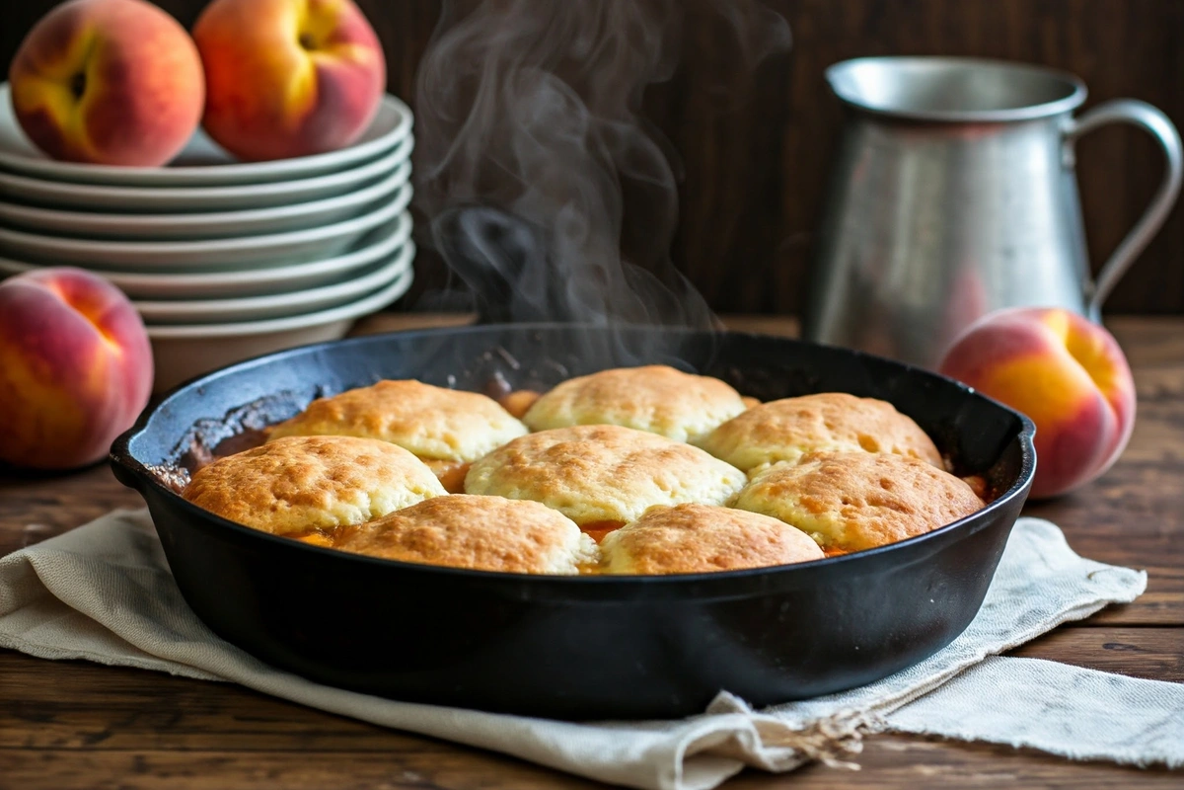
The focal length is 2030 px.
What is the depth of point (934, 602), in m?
0.582
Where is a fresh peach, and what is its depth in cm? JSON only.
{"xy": [1052, 386], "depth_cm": 72.8}
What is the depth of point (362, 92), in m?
0.846
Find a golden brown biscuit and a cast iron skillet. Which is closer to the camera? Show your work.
Golden brown biscuit: pixel (604, 473), depth ≈ 63.4 cm
Cast iron skillet: pixel (580, 616), depth ≈ 53.8 cm
Depths: 53.8 < 63.4
Answer: cast iron skillet
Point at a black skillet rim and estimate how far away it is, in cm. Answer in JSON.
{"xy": [578, 580], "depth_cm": 53.2}
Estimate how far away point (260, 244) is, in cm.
81.6
